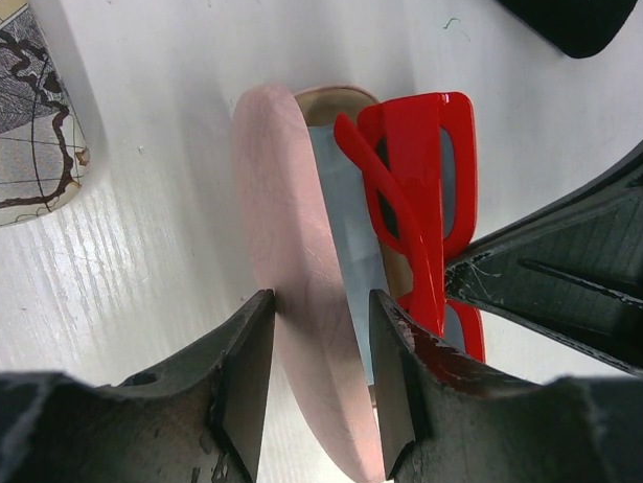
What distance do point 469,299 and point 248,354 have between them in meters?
0.104

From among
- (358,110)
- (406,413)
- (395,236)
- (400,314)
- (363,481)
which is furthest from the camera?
(358,110)

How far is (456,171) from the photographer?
151mm

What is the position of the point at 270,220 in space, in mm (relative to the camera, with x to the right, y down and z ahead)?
(-18, -7, 142)

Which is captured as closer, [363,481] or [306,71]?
[363,481]

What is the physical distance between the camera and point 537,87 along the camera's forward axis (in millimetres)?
237

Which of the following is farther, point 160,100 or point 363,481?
point 160,100

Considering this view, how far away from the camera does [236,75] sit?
181 millimetres

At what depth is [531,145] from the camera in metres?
0.242

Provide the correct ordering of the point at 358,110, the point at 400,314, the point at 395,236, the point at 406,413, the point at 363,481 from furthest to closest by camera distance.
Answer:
the point at 358,110 → the point at 395,236 → the point at 363,481 → the point at 400,314 → the point at 406,413

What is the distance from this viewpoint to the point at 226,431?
2.87 inches

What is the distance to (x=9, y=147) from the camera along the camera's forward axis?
0.426 feet

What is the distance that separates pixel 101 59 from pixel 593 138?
0.279 meters

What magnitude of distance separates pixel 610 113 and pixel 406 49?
0.505 ft

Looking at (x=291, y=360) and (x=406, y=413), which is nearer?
(x=406, y=413)

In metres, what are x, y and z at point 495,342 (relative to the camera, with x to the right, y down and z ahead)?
(0.111, 0.064, 0.258)

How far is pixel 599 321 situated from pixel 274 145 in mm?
130

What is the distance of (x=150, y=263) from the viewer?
181 millimetres

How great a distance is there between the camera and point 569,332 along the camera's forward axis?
5.78 inches

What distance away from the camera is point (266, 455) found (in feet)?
0.708

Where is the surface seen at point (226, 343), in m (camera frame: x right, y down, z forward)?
(-0.022, 0.023, 0.093)

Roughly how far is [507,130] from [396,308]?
167mm

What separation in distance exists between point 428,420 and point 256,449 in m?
0.061
